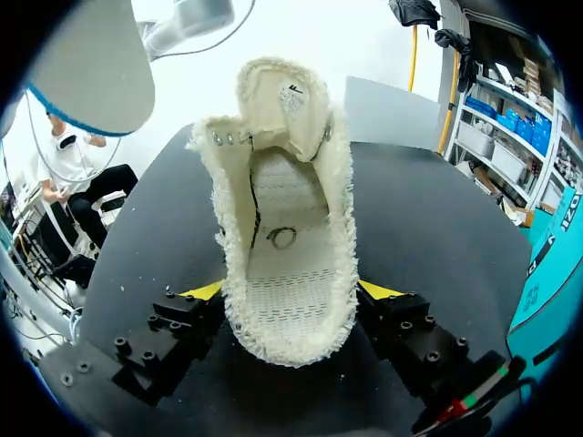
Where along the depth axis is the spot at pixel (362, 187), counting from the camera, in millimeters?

232 millimeters

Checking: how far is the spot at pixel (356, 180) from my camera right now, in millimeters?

244 millimeters

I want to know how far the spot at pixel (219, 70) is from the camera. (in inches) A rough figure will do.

39 inches

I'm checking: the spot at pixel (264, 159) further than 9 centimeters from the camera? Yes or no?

Yes

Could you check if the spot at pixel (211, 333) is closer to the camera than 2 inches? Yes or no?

No

